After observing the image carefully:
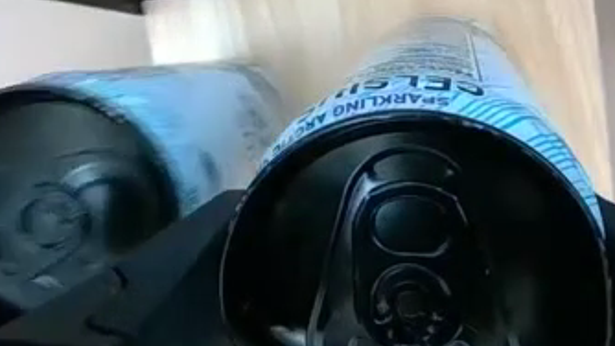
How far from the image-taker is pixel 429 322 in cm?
8.5

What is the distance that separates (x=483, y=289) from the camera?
3.29 inches

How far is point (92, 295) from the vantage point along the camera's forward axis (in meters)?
0.071

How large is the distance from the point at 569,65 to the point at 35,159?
22.1cm

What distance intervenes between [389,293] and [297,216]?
0.017 metres

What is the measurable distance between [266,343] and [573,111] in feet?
0.718

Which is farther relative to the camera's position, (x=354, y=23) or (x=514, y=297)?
(x=354, y=23)

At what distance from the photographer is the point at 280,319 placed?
0.089 m

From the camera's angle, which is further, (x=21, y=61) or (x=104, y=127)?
(x=21, y=61)

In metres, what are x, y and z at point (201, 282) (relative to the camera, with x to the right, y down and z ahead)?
(-0.014, 0.014, 0.081)

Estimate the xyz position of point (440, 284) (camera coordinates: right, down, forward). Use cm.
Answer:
(1.9, 1.5, 8.4)

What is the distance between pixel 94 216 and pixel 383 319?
0.065 meters

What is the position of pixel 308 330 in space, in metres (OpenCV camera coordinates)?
(0.000, 0.023, 0.089)

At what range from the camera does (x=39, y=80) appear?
0.121 m

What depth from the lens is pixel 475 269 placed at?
0.083 m

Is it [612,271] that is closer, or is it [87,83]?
[612,271]

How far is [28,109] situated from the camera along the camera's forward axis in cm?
12.2

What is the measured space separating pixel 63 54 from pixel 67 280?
24.3 cm

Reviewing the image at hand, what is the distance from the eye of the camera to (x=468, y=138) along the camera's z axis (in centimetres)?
8.0

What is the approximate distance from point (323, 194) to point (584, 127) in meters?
0.217

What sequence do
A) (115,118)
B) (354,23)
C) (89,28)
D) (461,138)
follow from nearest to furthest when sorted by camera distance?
(461,138), (115,118), (354,23), (89,28)

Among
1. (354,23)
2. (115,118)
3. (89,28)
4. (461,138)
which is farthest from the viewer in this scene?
(89,28)

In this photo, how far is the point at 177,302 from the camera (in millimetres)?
74
